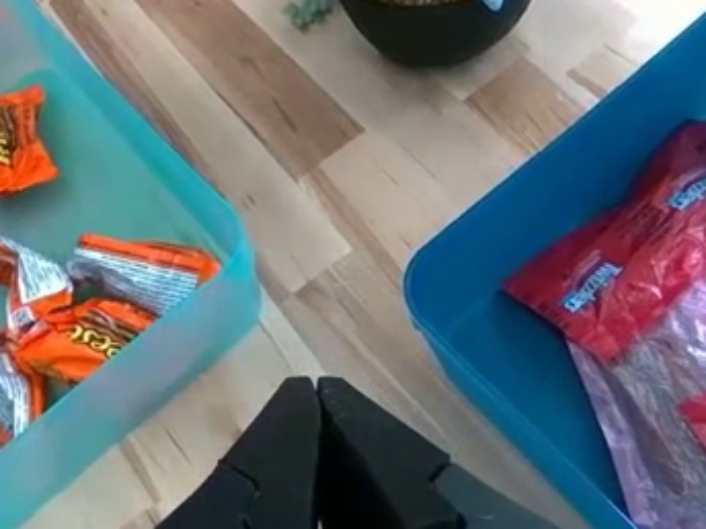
1. Out of pixel (x=612, y=368) and pixel (x=544, y=23), which is closer in?
Going with pixel (x=612, y=368).
2. For my depth test, please say which of pixel (x=497, y=111) and pixel (x=573, y=437) is the farther object.
My answer is pixel (x=497, y=111).
3. Guess how far pixel (x=594, y=89) is from the lens. A rough figure will do.
About 331 mm from the camera.
4. Compute the depth of pixel (x=35, y=349) in camera coordinates. A rough figure will do.
The camera is 274 mm from pixel (x=35, y=349).
5. Determine whether pixel (x=405, y=97) is positioned at a distance of less than 200 mm from the camera. (yes/no)
No.
6. Report the point-to-point distance between pixel (x=497, y=111) and pixel (x=35, y=349). A rough figure will do.
My estimate is 241 mm.
